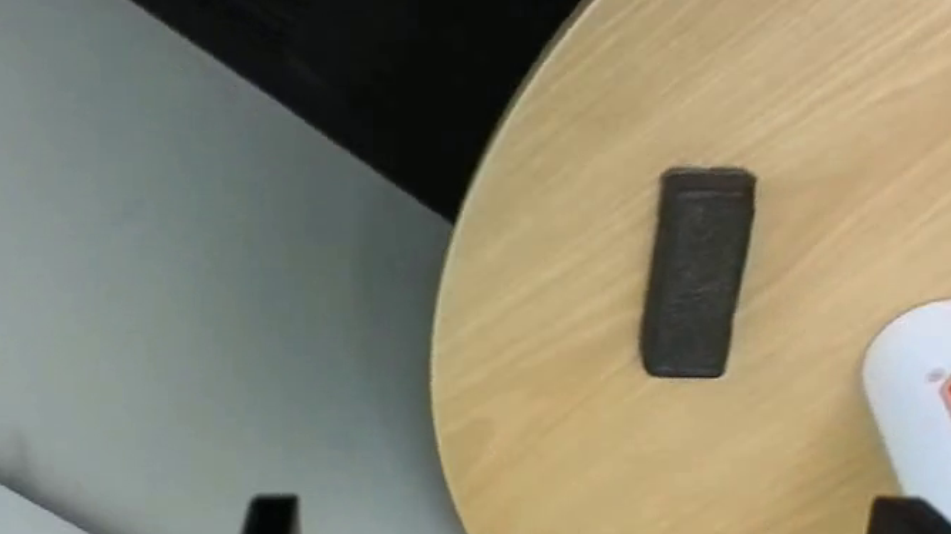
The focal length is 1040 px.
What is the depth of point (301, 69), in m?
1.353
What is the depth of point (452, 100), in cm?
135.6
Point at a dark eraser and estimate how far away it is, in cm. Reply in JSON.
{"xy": [705, 200], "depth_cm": 58.0}
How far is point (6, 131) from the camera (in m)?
0.897
